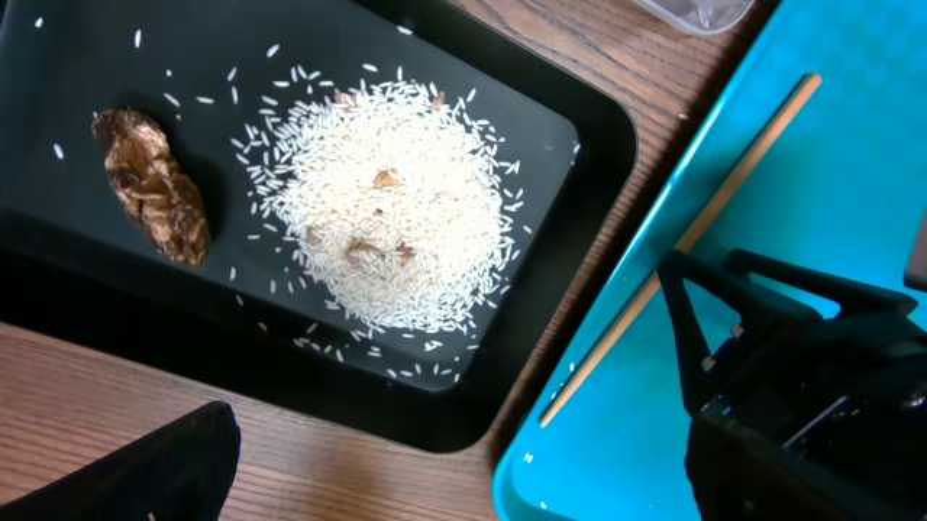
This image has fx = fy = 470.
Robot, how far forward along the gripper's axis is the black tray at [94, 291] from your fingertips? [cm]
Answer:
About 11.8cm
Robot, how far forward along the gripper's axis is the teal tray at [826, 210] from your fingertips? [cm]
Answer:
About 18.5cm
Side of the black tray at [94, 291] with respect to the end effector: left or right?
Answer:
Left
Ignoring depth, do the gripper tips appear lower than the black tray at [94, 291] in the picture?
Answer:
Yes
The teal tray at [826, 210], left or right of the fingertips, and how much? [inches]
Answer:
Right: 8.2in
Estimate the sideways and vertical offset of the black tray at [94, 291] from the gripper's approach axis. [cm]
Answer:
Left: 17.3cm, down: 3.6cm
